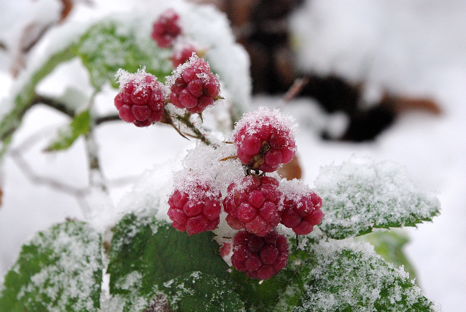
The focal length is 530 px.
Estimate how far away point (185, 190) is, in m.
0.122
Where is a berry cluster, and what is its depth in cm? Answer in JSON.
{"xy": [252, 195], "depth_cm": 11.5}
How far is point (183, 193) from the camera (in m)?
0.121
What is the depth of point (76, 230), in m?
0.149
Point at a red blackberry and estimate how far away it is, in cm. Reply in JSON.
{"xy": [264, 140], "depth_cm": 11.6}
